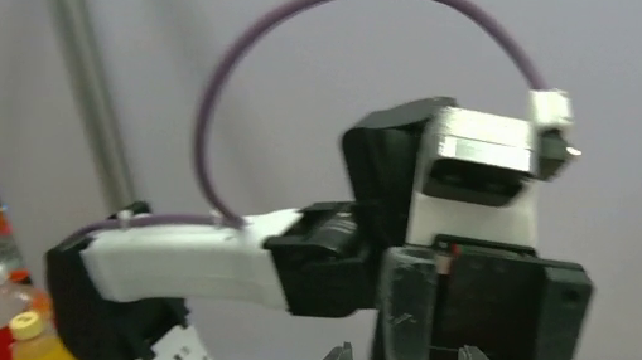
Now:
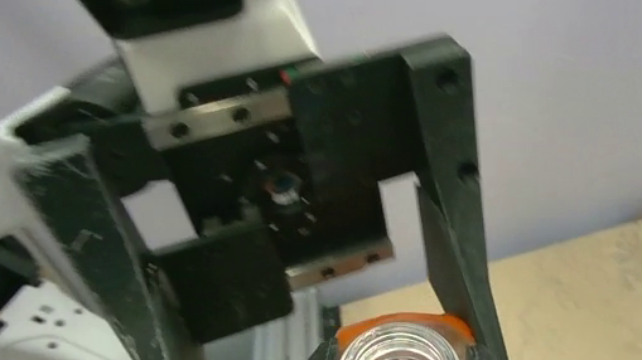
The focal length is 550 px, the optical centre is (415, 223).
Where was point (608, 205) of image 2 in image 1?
out of view
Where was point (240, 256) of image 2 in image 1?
out of view
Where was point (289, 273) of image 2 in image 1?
out of view
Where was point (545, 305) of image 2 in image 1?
out of view
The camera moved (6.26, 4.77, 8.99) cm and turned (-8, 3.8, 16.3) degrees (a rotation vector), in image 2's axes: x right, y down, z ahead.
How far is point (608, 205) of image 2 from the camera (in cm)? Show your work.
Match in image 1: out of view, so can't triangulate
Depth ≈ 78.7 cm
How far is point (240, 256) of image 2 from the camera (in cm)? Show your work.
Match in image 1: out of view, so can't triangulate
Depth ≈ 20.3 cm
